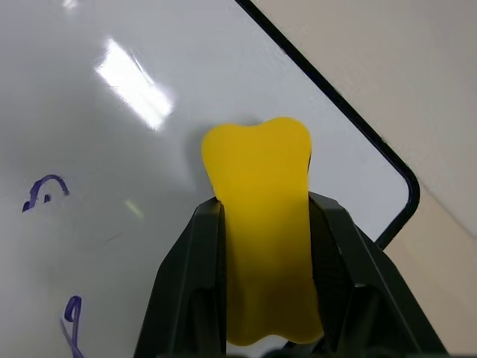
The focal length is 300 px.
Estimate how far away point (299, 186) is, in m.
0.09
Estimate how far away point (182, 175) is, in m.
0.12
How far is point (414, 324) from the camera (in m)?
0.06
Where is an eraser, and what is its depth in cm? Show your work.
Position in the image: (264, 224)
Edges: (255, 125), (268, 335)
Size in the image = √((268 − 255)² + (335 − 125)²) = 210 px
Physical size ≈ 6.4 cm
Depth = focal length × physical size ÷ size in the image = 300 × 6.4 ÷ 210 = 9.1 cm
